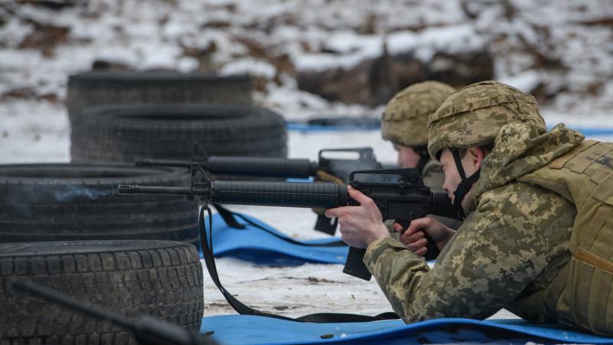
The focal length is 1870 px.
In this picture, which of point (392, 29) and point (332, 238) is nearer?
point (332, 238)

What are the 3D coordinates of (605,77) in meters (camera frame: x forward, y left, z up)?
(31.14, -4.97, 1.59)

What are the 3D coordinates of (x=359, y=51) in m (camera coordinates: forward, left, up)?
(27.83, -0.79, 1.79)

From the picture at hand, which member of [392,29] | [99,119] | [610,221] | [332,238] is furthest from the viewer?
[392,29]

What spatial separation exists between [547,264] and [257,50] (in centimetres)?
2584

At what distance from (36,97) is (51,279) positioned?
20777mm

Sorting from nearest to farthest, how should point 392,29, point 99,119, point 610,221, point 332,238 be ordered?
point 610,221 → point 332,238 → point 99,119 → point 392,29

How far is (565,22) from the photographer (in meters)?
34.7

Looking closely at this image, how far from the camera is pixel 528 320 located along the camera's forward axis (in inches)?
265

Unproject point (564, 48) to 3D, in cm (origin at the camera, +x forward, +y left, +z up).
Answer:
(3287, -452, 217)

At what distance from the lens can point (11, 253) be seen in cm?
635

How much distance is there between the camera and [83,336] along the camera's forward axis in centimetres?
584

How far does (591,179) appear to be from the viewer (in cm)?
593

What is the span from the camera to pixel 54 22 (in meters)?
31.3

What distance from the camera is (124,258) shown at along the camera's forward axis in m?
6.23

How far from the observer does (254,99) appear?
28.3 metres

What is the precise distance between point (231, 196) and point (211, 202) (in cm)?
10

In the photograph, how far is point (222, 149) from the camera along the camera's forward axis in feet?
45.9

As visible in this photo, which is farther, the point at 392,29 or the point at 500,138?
the point at 392,29

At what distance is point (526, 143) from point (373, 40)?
22.3 metres

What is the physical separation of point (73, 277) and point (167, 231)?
4207 millimetres

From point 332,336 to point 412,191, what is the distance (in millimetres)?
845
